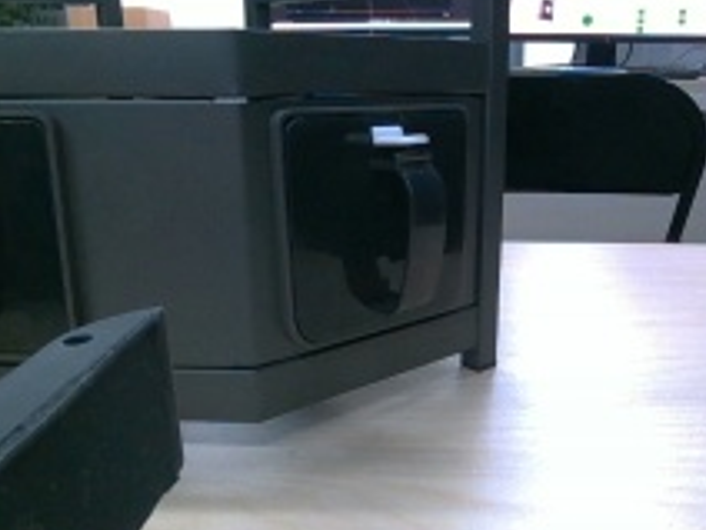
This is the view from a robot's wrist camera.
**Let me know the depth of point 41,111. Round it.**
19 cm

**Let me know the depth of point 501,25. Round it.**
23 cm

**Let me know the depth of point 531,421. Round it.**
22 cm

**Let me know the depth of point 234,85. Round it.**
18 cm

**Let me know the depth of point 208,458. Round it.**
21 cm

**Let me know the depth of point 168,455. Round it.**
10 cm

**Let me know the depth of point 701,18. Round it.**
168 cm

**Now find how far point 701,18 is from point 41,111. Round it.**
184 cm

